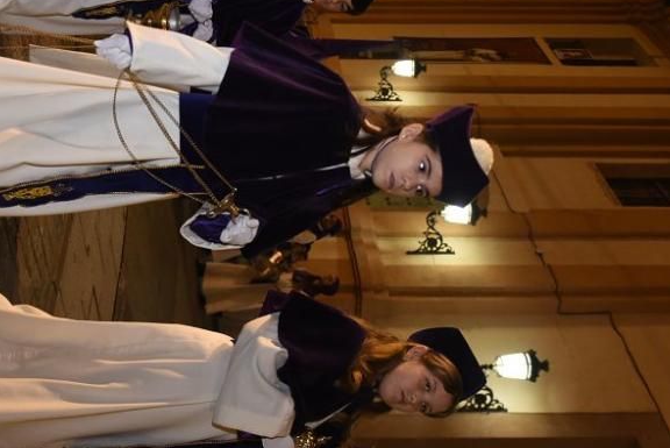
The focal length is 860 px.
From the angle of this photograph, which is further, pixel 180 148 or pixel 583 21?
pixel 583 21

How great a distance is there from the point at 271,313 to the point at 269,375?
0.37 metres

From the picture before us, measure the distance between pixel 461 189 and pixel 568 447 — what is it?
537cm

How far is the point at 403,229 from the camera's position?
991cm

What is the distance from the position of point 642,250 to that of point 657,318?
0.91 metres

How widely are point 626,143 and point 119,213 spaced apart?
673cm

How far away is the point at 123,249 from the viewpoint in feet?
24.4

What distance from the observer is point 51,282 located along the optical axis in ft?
18.5

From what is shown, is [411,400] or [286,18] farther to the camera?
[286,18]

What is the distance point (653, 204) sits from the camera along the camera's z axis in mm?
10747

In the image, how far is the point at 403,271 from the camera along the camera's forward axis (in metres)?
9.26

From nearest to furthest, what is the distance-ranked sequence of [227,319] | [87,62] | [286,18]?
[87,62], [286,18], [227,319]

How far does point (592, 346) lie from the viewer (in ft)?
28.5

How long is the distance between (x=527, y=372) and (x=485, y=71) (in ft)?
20.2

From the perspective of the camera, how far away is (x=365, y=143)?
363 centimetres

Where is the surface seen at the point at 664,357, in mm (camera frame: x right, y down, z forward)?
(3151, 1289, 8566)

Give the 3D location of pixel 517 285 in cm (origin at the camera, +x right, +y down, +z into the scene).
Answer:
(185, 63, 903)

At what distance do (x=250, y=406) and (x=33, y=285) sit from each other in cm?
243

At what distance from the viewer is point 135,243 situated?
7.88 metres

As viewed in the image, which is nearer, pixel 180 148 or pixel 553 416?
pixel 180 148

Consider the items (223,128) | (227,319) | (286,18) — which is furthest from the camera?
(227,319)

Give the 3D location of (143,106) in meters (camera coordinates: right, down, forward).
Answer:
(-0.74, -0.45, 3.28)

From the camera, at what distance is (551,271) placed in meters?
9.18
